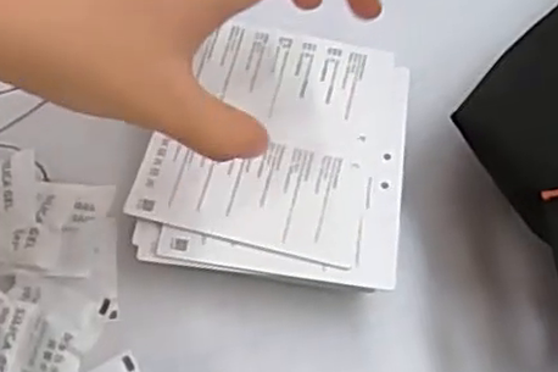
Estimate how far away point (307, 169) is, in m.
0.32
